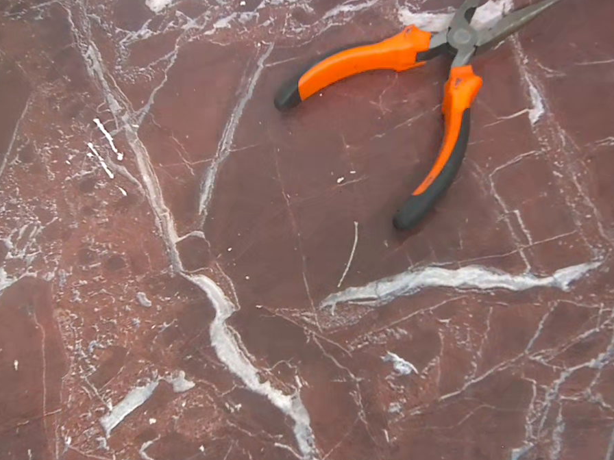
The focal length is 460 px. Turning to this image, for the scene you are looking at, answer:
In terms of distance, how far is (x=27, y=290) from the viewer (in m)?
0.251

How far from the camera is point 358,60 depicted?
0.871ft

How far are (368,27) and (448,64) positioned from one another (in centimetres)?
5.4

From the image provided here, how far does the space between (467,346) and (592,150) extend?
117 mm

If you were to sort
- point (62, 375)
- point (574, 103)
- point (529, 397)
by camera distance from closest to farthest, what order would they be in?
point (529, 397)
point (62, 375)
point (574, 103)

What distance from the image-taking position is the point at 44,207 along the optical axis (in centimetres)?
26.8

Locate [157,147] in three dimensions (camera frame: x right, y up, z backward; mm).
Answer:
(-92, 47, -275)

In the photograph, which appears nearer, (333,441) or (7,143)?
(333,441)

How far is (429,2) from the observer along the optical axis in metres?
0.292

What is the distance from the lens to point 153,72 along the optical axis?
0.967ft

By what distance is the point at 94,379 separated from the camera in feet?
0.756

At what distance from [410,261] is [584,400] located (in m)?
0.091

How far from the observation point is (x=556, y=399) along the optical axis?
211 mm

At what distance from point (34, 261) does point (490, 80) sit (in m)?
0.278

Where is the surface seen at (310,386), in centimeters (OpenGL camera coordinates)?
(0.1, -6.9, -22.1)

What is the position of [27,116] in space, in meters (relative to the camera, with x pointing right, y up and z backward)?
(-0.187, 0.071, -0.293)

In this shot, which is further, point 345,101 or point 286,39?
point 286,39

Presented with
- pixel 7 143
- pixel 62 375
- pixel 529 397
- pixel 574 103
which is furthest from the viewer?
pixel 7 143

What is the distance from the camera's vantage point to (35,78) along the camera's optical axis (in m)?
0.303

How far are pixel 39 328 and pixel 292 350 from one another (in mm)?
140

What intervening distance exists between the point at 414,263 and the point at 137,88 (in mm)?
200

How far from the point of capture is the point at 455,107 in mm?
244

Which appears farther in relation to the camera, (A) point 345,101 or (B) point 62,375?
(A) point 345,101
